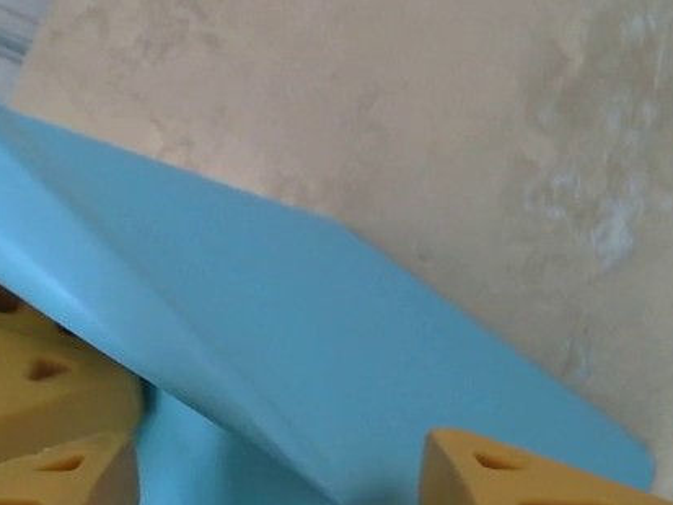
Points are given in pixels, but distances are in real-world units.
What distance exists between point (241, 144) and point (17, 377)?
26.1 cm

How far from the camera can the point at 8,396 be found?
92 millimetres

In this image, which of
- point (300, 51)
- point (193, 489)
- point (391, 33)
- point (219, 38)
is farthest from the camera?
point (219, 38)

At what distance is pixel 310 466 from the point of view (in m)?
0.092

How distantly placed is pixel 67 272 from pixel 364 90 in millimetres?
230

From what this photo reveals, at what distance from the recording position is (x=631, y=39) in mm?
225

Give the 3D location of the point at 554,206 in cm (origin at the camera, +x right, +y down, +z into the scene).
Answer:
(7.6, -1.6, 23.1)

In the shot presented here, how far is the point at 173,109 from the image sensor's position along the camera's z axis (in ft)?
1.290

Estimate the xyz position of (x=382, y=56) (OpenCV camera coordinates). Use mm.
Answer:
(21, -90, 294)

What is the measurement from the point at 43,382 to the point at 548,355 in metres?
0.172

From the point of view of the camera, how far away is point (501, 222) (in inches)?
9.54

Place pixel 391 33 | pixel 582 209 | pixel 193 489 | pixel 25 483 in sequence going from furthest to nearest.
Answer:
pixel 391 33, pixel 582 209, pixel 193 489, pixel 25 483

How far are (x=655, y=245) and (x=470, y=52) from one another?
10.7 cm

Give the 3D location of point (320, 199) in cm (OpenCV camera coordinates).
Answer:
(-0.8, -2.5, 30.1)

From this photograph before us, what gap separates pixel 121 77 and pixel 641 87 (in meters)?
0.347

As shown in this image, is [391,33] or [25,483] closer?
[25,483]

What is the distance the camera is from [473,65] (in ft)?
0.862

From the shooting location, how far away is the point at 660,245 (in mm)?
208

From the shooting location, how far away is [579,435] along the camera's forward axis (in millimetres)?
181

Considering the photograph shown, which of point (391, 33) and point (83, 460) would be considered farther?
point (391, 33)

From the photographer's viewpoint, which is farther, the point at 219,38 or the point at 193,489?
the point at 219,38

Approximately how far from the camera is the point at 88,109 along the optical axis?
0.466 m

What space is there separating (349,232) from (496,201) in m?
0.063
